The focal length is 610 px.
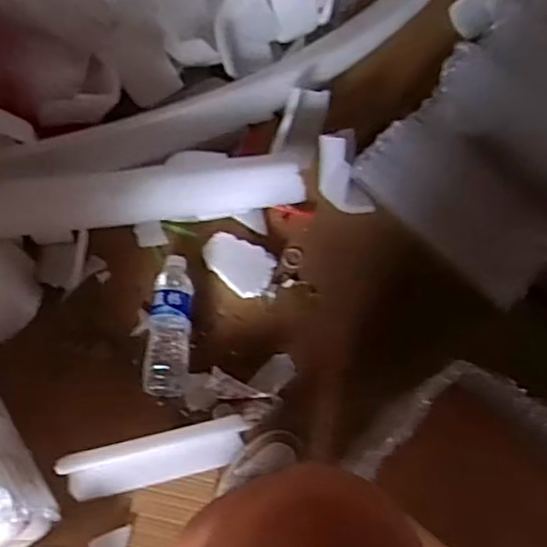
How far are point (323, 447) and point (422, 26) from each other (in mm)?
772

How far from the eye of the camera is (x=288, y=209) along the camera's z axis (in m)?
1.04

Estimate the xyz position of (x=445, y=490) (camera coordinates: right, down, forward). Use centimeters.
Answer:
(18.7, 23.8, 65.9)

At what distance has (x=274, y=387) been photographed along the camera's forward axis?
2.983ft

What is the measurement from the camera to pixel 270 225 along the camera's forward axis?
3.321ft

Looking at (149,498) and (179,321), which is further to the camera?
(179,321)

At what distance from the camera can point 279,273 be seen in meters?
0.99

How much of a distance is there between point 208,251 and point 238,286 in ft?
0.25

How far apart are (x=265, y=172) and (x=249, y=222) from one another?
0.08 m

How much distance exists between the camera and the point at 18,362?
0.87 m

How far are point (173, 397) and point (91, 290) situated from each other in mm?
217

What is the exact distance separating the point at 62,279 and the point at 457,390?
59.1 centimetres

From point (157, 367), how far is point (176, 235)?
0.758 ft

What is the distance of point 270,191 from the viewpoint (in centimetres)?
98.4

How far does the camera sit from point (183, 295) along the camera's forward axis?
904 millimetres

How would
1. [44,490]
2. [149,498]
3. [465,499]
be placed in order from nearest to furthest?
[465,499]
[44,490]
[149,498]

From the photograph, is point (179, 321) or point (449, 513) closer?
point (449, 513)

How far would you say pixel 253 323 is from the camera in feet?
3.05

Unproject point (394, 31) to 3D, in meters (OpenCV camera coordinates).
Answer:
(0.208, -0.417, 1.168)

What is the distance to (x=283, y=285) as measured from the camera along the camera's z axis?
0.98m

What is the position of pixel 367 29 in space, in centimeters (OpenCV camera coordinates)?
(15.5, -40.8, 112.9)

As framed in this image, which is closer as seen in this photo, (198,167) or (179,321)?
(179,321)

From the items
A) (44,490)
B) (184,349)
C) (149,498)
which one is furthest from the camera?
(184,349)
